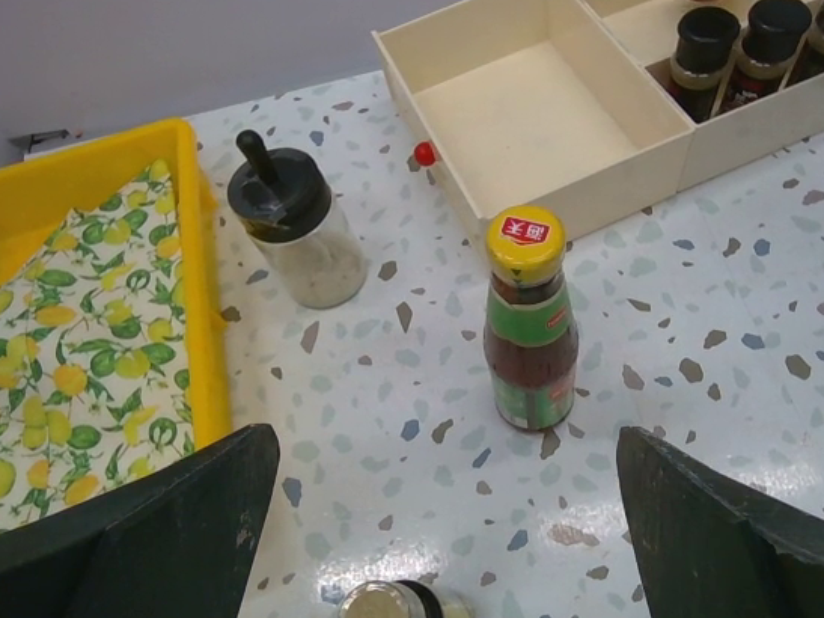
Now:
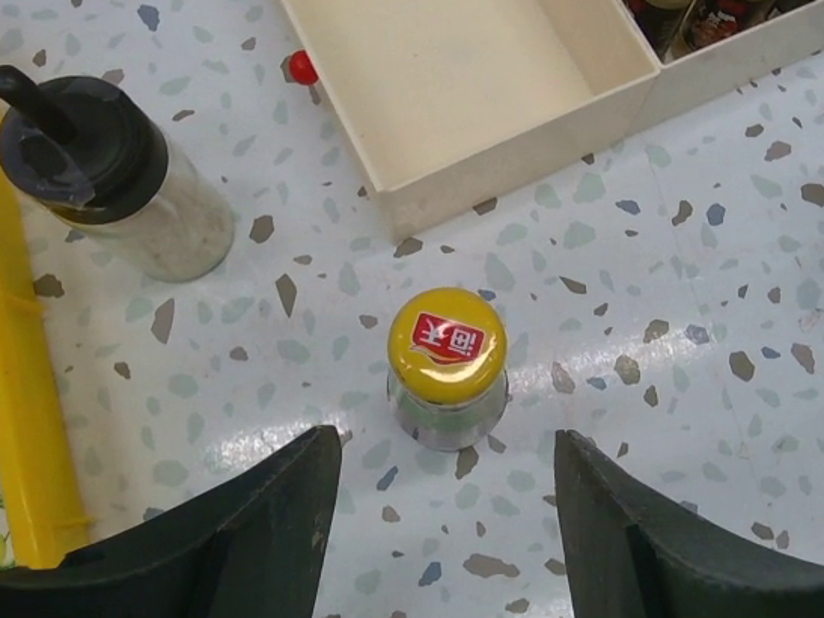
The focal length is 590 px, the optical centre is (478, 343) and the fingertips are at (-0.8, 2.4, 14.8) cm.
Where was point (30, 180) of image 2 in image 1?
[246, 209]
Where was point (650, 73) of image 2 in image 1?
[686, 130]
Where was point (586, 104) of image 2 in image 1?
[634, 156]
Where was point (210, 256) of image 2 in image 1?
[348, 289]
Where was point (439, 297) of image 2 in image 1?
[518, 210]
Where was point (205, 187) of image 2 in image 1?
[349, 239]
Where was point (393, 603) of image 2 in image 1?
[485, 565]
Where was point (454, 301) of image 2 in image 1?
[529, 211]
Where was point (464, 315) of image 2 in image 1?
[536, 217]
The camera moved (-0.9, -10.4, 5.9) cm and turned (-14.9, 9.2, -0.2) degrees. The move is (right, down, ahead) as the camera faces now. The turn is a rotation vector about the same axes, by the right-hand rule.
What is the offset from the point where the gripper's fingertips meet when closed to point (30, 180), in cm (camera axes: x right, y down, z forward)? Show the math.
Same point in image 1: (246, 209)
Lens distortion: small
Without the rotation = (246, 209) rotated by (14.9, -9.2, 0.2) degrees = (95, 11)
Shift in y = 11 - 180 = -169 px
Pixels from centre = 11 - 343 = -332 px
Depth = (focal length * move down - pixels from centre * move ahead) / shift = (590 * (-10.4) - (-332) * 5.9) / (-169) = (-6136 - (-1958.8)) / (-169) = -4177.2 / (-169) = 24.7 cm
Right of the camera ≈ -19.0 cm
Down from the camera ≈ -7.0 cm
From the fingertips = (right, down, depth) - fingertips = (-19.0, -7.0, 24.7) - (-0.8, 2.4, 14.8) = (-18.2, -9.4, 9.9) cm
Between the fingers? no
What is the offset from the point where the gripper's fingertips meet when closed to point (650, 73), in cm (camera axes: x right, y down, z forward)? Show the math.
Same point in image 1: (686, 130)
Lens distortion: small
Without the rotation = (686, 130) rotated by (14.9, -9.2, 0.2) degrees = (606, -50)
Shift in y = -50 - 73 = -123 px
Pixels from centre = -50 - 343 = -393 px
Depth = (focal length * move down - pixels from centre * move ahead) / shift = (590 * (-10.4) - (-393) * 5.9) / (-123) = (-6136 - (-2318.7)) / (-123) = -3817.3 / (-123) = 31.0 cm
Right of the camera ≈ 9.2 cm
Down from the camera ≈ -14.4 cm
From the fingertips = (right, down, depth) - fingertips = (9.2, -14.4, 31.0) - (-0.8, 2.4, 14.8) = (10.0, -16.8, 16.2) cm
Between the fingers? no
